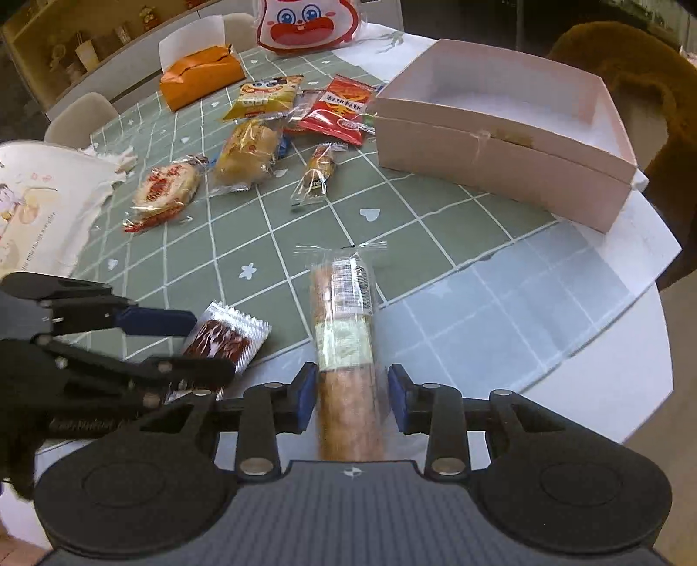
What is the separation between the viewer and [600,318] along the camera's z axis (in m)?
0.165

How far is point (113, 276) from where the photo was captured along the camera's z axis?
0.859 ft

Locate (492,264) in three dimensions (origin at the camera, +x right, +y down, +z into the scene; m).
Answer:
(0.091, -0.019, 0.198)

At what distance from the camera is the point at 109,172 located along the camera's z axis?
0.373 metres

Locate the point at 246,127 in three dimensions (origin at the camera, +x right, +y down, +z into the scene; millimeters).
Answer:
(-98, -154, 262)

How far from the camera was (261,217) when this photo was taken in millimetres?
256

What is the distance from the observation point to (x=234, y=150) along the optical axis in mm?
256

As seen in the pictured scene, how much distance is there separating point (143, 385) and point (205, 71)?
1.882 ft

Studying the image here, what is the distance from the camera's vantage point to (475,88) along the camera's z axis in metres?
0.315

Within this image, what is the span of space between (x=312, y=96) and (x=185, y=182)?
17.2 centimetres

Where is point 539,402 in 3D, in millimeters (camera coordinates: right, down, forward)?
(103, 59, 151)

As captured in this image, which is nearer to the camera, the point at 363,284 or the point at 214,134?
the point at 363,284

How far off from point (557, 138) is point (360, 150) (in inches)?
6.90

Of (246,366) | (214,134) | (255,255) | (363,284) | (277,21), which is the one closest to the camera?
(363,284)

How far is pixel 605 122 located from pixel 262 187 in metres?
0.339

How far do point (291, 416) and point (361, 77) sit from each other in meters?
0.448

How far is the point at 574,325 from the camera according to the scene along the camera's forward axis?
0.548 feet

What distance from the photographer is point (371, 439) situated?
0.392 feet

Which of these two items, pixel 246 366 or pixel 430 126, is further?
pixel 430 126

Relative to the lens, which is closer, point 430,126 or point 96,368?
point 96,368

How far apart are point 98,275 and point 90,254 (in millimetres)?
59

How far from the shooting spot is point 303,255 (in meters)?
0.227

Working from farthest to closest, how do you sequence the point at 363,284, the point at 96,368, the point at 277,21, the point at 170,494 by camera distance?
the point at 277,21 > the point at 363,284 > the point at 96,368 > the point at 170,494
